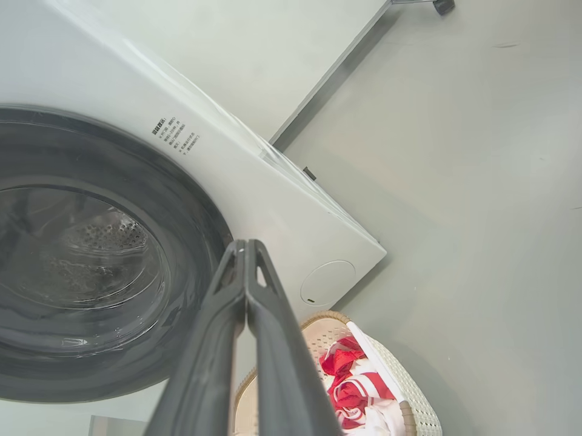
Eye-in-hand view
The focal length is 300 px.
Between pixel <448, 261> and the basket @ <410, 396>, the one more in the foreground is the basket @ <410, 396>.
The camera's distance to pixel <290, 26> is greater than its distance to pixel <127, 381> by 449 millimeters.
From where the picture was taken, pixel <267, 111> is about 1056 millimeters away.
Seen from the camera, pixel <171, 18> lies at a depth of 831 millimeters.
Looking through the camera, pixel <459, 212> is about 576 millimeters away.
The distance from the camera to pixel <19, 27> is 258 millimeters.
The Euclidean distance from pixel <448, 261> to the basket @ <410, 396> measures 264 millimeters.
